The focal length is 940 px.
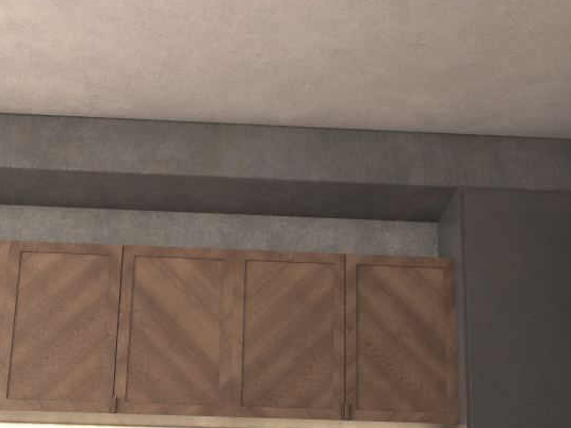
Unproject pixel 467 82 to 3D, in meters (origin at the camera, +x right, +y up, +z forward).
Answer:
(0.85, 0.61, 4.52)

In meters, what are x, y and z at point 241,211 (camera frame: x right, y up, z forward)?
(-0.24, 0.01, 5.22)

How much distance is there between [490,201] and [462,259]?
1.13 ft

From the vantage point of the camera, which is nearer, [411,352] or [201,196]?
[411,352]

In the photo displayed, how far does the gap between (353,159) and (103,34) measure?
1423 mm

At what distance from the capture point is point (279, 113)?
15.8 feet

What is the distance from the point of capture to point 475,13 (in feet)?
13.2

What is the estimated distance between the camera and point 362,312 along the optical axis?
4735mm

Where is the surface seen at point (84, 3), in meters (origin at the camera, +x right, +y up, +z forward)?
(-0.83, 0.86, 3.99)

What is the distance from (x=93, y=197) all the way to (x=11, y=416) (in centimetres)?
124

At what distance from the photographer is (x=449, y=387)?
461 centimetres

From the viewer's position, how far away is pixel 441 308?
4774mm

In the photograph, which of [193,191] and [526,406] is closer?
[526,406]

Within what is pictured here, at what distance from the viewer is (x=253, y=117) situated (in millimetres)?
4868

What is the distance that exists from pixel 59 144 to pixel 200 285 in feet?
3.32

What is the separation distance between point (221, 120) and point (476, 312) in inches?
63.6

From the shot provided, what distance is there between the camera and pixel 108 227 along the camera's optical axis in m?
5.18

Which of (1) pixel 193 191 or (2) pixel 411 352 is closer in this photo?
(2) pixel 411 352

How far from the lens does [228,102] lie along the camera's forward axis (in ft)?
15.5

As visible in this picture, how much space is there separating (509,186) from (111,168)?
2032 millimetres

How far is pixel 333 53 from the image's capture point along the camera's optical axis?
431 cm
